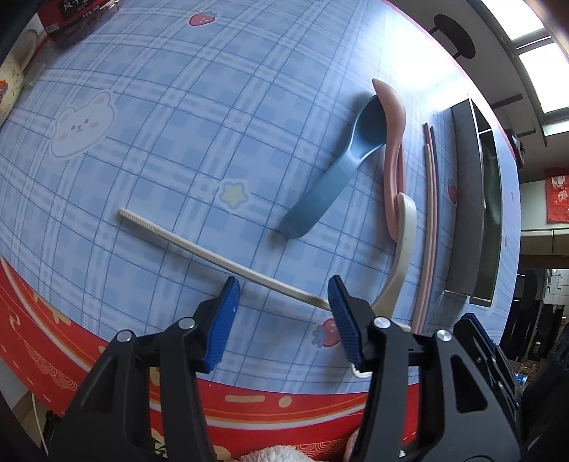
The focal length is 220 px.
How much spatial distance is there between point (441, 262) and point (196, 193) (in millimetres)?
237

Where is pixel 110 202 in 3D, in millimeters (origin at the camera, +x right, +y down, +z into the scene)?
(-108, -16, 104)

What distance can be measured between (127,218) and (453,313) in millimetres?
341

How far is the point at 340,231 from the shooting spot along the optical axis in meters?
0.15

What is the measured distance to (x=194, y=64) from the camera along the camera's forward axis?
4.73 inches

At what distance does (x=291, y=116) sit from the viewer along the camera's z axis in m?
0.14

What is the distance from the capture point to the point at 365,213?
157mm

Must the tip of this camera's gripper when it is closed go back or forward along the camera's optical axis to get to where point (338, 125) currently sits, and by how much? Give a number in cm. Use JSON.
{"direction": "forward", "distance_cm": 2.3}

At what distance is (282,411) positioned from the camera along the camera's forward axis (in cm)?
13.1

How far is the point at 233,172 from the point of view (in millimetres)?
129

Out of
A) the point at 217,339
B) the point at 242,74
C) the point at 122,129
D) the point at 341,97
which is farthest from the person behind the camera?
the point at 341,97

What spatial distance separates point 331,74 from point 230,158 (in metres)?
0.12

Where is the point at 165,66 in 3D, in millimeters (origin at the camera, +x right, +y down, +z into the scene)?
(-90, -122, 113)

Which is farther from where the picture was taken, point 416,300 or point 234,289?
point 416,300

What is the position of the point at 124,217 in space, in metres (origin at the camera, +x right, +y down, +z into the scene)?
(-0.097, -0.007, 0.107)

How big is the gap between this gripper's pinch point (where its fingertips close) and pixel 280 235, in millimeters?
31

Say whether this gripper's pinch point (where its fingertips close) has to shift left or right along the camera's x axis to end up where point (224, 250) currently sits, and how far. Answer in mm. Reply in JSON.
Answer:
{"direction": "left", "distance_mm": 35}

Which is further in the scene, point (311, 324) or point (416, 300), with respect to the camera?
point (416, 300)

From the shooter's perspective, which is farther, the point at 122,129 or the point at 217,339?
the point at 122,129

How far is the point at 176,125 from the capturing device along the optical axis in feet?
0.39

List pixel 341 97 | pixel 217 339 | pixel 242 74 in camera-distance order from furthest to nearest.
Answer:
pixel 341 97, pixel 242 74, pixel 217 339

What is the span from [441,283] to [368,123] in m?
0.18

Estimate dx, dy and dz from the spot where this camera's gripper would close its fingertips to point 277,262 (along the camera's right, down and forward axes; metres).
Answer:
(-0.004, -0.014, 0.005)

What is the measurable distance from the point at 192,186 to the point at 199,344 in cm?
8.9

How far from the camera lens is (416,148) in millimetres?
182

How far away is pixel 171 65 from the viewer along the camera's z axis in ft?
0.38

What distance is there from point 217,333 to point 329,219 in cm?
10.3
